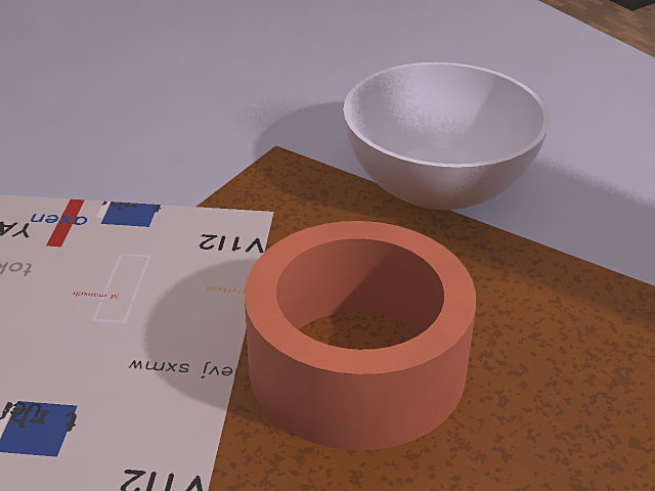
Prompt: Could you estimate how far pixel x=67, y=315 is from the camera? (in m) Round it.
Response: Approx. 0.49 m.

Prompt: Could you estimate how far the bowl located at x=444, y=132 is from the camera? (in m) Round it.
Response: Approx. 0.61 m.

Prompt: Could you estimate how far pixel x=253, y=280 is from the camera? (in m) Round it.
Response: Approx. 0.44 m.

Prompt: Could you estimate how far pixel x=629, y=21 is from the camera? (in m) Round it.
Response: Approx. 2.63 m.

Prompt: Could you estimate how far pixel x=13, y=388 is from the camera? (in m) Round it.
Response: Approx. 0.45 m.

